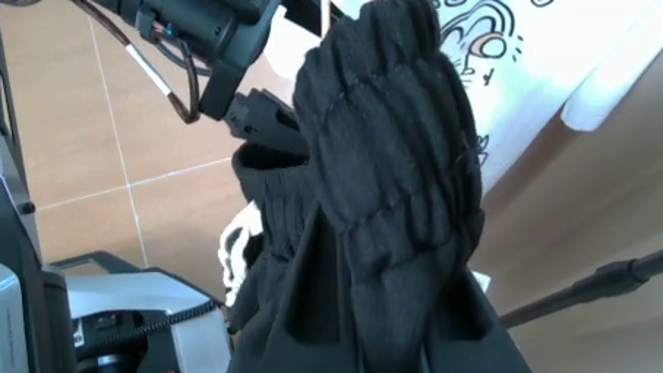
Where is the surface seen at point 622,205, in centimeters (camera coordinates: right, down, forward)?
(45.4, 3.0, 73.3)

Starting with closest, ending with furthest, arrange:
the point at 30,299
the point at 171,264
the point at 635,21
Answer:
the point at 30,299
the point at 635,21
the point at 171,264

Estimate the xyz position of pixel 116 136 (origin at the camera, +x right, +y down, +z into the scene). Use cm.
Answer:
(-63.3, -14.5, 139.3)

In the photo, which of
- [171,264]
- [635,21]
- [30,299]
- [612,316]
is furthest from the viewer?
[171,264]

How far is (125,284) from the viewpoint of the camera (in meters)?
0.97

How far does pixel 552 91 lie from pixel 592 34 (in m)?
0.10

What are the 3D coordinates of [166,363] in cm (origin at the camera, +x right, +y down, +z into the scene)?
(-32.8, 35.0, 91.3)

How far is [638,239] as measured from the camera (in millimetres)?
728

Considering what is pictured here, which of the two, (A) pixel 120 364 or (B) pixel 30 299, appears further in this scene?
(A) pixel 120 364

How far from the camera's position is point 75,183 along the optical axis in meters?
1.31

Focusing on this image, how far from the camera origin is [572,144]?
0.81m

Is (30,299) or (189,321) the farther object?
(189,321)

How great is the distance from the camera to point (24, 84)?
55.86 inches

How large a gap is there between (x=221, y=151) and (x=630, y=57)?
1082 millimetres

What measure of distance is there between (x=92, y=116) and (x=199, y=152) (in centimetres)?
33.3

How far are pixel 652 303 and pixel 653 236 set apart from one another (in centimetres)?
13.5

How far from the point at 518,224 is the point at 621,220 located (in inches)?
12.26

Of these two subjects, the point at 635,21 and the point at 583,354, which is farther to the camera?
the point at 583,354

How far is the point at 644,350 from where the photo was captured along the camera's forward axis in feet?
2.63

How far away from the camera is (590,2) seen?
0.59 meters

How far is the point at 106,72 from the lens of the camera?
4.849 feet

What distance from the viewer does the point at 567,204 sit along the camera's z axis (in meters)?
0.87
